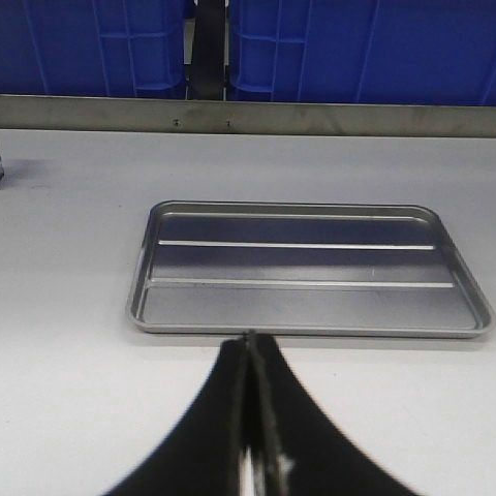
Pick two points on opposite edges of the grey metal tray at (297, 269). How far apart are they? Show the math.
Real size ≈ 23.8 cm
Opposite edges: (138, 266), (470, 271)
Apparent size = √((470 − 138)² + (271 − 266)²) = 332 px
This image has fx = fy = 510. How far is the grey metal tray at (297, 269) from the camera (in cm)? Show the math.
Depth = focal length × real size ÷ apparent size = 510 × 23.8 ÷ 332 = 36.6 cm
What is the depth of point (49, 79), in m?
0.54
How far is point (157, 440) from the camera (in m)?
0.26
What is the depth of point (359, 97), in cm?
55.6
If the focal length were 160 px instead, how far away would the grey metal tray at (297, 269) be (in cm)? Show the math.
Depth = focal length × real size ÷ apparent size = 160 × 23.8 ÷ 332 = 11.5 cm
